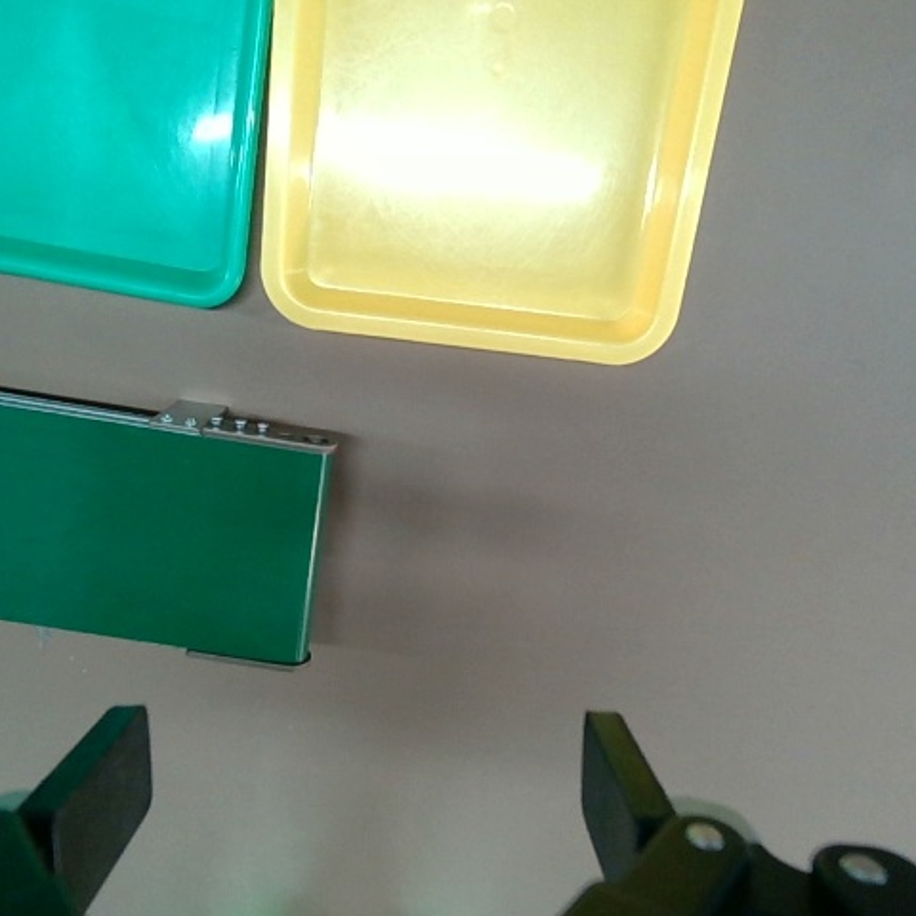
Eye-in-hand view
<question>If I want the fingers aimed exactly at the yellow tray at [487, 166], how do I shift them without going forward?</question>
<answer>right 2.2 in / up 8.3 in</answer>
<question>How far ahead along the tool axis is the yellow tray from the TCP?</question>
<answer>13.0 in</answer>
